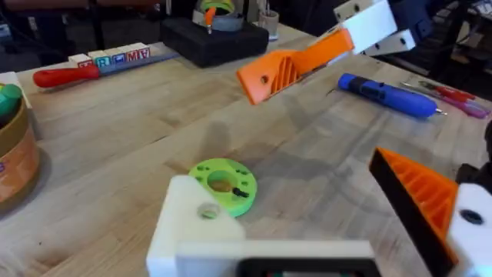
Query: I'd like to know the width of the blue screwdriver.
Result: About 4.4 cm.
